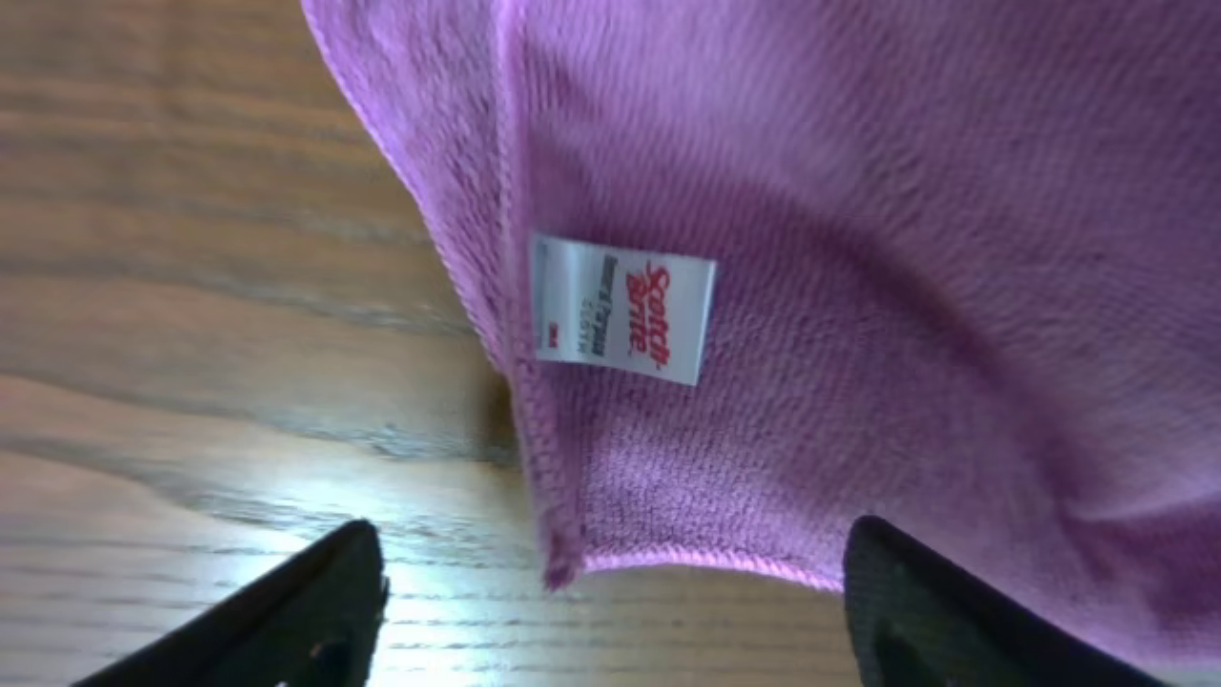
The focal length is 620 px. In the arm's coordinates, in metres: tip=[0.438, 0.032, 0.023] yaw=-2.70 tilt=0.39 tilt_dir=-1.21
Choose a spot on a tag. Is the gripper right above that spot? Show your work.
Tag: pixel (620, 298)
Spot straight below the gripper: (600, 512)
Offset right in the image ≈ 0.003 m
Offset up in the image ≈ 0.042 m
Image right, in the arm's axes = (cos(yaw), sin(yaw)) = (cos(-2.70), sin(-2.70)) = (-0.904, -0.427)
Image up, in the arm's axes = (-sin(yaw), cos(yaw)) = (0.427, -0.904)
Move = offset right × image right + offset up × image up = 0.003 × (-0.904, -0.427) + 0.042 × (0.427, -0.904) = (0.015, -0.039) m
Goal = tip + move = (0.438, 0.032) + (0.015, -0.039) = (0.453, -0.007) m
Length of the move = √(0.015² + (-0.039)²) = 0.042 m
Lined up (within 0.02 m)? 0.042 ≥ 0.02, so no
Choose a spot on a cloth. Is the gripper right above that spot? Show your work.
Cloth: pixel (930, 163)
Spot straight below the gripper: (600, 512)
Offset right in the image ≈ 0.059 m
Offset up in the image ≈ 0.067 m
Image right, in the arm's axes = (cos(yaw), sin(yaw)) = (cos(-2.70), sin(-2.70)) = (-0.904, -0.427)
Image up, in the arm's axes = (-sin(yaw), cos(yaw)) = (0.427, -0.904)
Move = offset right × image right + offset up × image up = 0.059 × (-0.904, -0.427) + 0.067 × (0.427, -0.904) = (-0.025, -0.086) m
Goal = tip + move = (0.438, 0.032) + (-0.025, -0.086) = (0.413, -0.054) m
Length of the move = √((-0.025)² + (-0.086)²) = 0.090 m
Lined up (within 0.02 m)? 0.090 ≥ 0.02, so no
